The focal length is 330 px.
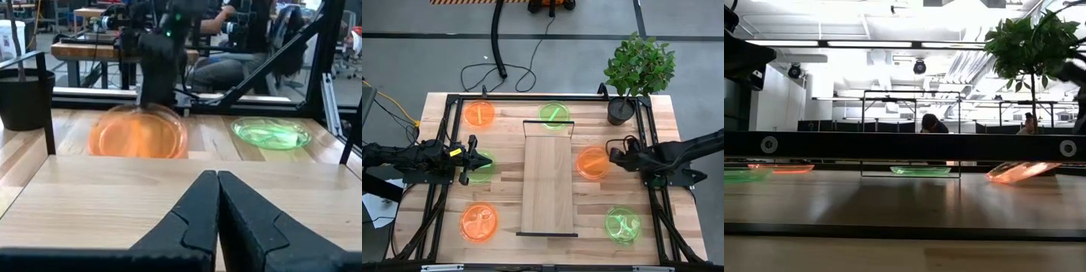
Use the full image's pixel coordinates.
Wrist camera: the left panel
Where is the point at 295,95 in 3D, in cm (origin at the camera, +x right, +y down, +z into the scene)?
(31.6, -11.1, 88.5)

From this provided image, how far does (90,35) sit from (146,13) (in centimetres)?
166.9

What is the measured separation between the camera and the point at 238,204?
7.9cm

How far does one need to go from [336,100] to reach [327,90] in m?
0.039

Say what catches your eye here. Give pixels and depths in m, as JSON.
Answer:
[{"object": "table", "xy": [199, 199], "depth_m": 0.081}]

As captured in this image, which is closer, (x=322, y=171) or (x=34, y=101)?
(x=322, y=171)

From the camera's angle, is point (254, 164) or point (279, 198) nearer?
point (279, 198)

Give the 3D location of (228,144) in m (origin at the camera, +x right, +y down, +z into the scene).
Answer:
(0.091, 0.015, 0.622)

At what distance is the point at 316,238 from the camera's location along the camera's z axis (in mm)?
62

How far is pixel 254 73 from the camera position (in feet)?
2.473

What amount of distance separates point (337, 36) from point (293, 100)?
0.215 meters

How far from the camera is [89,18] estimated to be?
1974 mm

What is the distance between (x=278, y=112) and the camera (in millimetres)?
781

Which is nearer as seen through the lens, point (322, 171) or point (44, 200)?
point (44, 200)

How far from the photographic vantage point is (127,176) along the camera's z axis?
39.4cm

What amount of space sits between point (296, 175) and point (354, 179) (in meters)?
0.076

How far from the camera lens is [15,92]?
57.8 centimetres

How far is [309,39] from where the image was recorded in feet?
2.411
